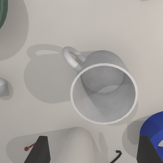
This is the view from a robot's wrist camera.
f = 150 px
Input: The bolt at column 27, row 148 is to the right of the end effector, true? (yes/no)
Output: no
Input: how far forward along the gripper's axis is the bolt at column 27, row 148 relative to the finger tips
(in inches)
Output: 7.3 inches
